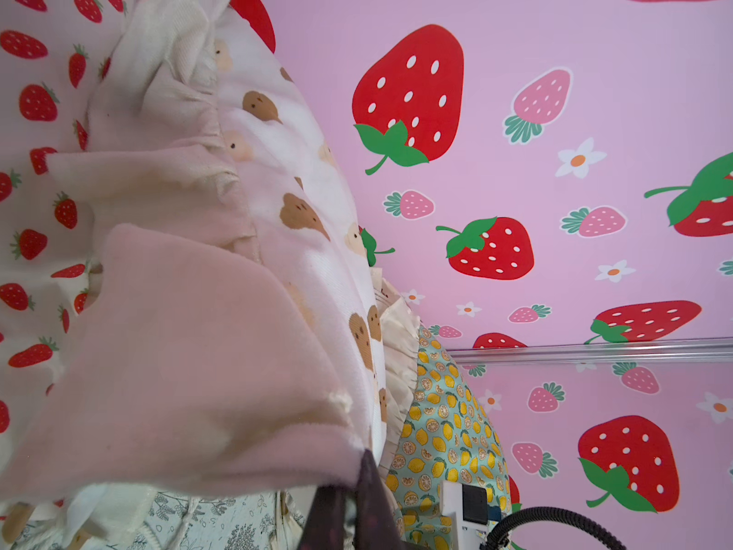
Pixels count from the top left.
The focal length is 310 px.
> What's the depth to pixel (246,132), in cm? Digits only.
18.7
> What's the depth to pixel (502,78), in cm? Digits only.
42.8
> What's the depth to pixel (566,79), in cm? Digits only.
41.8
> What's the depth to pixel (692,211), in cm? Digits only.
51.6
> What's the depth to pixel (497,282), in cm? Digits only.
71.3
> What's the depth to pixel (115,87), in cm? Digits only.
18.9
